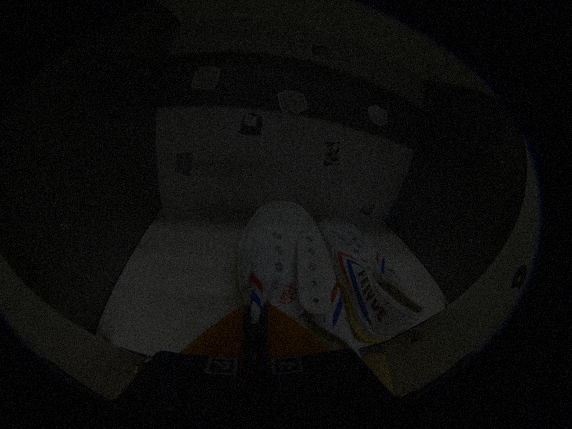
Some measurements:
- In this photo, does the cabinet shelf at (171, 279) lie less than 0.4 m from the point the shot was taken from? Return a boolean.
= true
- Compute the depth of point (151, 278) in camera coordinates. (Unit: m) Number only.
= 0.183
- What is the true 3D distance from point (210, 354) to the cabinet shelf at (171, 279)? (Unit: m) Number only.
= 0.177
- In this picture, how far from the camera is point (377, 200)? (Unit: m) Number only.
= 0.429
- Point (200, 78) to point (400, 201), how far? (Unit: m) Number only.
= 0.501
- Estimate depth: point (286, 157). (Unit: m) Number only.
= 0.323
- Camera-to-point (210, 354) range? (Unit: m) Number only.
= 0.058
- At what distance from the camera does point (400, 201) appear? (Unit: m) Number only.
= 0.410
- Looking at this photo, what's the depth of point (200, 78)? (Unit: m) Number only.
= 0.202
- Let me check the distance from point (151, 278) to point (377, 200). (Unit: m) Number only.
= 0.480
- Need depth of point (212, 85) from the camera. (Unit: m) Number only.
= 0.216
